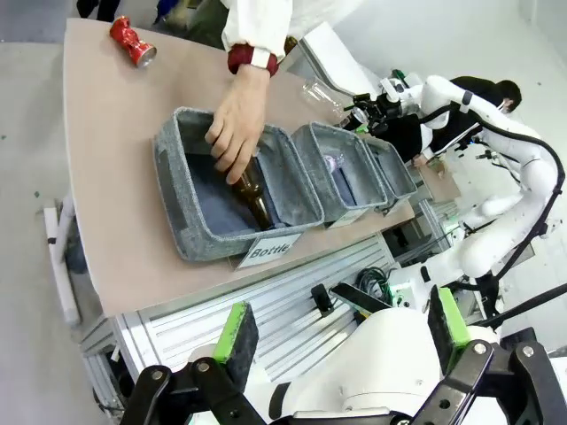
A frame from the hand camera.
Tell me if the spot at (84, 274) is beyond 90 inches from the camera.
Nope
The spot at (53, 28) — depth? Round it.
49 inches
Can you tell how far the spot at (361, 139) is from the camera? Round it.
35 inches
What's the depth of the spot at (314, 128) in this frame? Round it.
28 inches
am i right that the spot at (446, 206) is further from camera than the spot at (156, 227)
Yep
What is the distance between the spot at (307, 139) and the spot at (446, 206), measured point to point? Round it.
77 inches
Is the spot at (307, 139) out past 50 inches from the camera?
Nope
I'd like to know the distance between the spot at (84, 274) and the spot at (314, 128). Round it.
41 inches
